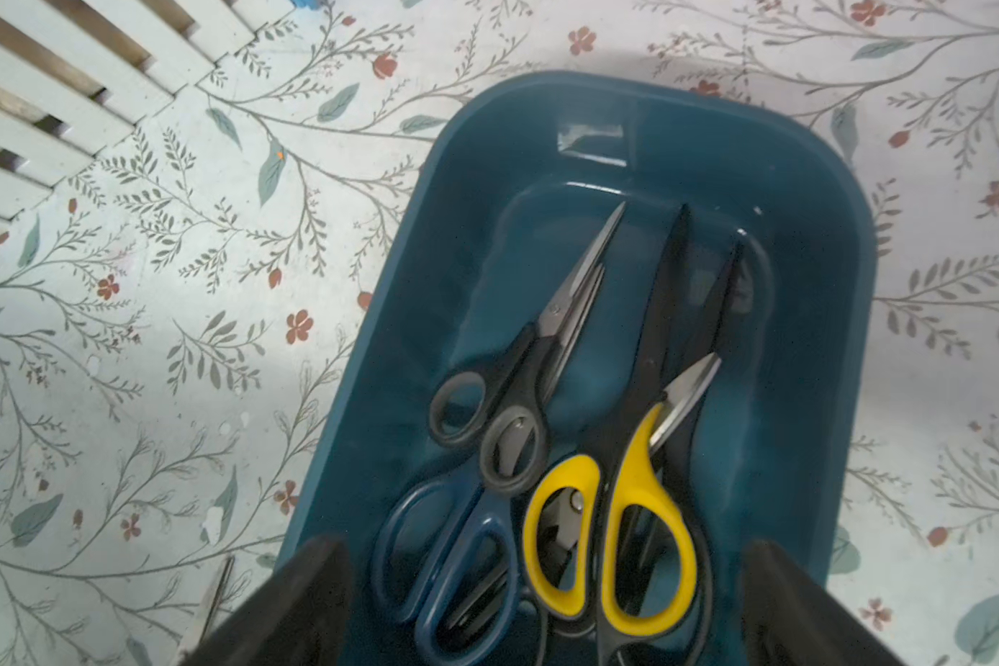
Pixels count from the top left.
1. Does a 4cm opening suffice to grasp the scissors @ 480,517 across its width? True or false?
False
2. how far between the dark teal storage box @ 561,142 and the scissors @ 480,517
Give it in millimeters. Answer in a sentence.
distance from the dark teal storage box @ 561,142 to the scissors @ 480,517 is roughly 162mm
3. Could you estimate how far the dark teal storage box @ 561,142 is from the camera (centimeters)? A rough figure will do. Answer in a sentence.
In this image, the depth of the dark teal storage box @ 561,142 is roughly 23cm.
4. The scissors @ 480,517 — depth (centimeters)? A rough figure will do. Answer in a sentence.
The scissors @ 480,517 is at a depth of 21cm.
